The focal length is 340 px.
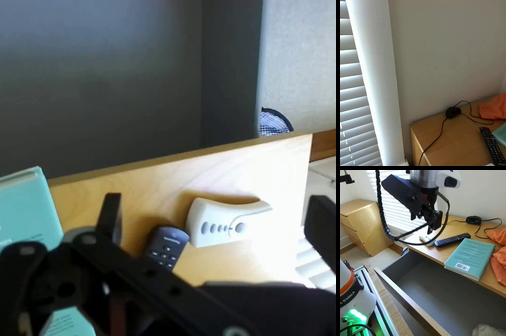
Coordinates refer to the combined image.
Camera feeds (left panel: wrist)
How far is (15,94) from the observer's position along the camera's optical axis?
515 mm

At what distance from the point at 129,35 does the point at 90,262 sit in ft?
1.72

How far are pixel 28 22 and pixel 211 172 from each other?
13.45 inches

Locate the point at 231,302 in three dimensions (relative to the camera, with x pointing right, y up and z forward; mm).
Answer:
(16, -35, 90)

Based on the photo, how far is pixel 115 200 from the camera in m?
0.15

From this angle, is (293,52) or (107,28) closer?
(107,28)

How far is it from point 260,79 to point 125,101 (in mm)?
227

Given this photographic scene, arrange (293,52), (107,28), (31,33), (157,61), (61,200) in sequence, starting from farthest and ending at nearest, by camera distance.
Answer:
(293,52), (157,61), (107,28), (31,33), (61,200)

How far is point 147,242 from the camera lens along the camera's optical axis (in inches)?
16.29

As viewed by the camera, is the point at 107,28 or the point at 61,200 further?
the point at 107,28

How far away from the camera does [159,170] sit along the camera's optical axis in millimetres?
399

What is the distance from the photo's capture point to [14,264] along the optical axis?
9.8cm

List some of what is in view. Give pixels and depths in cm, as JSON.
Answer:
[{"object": "black remote", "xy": [167, 244], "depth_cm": 41.0}]

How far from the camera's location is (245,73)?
53.1 centimetres

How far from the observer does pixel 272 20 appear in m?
1.29

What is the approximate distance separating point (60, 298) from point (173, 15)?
0.56 m

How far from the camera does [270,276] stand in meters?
0.56

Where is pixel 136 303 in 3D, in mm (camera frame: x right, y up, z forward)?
(-8, -34, 86)
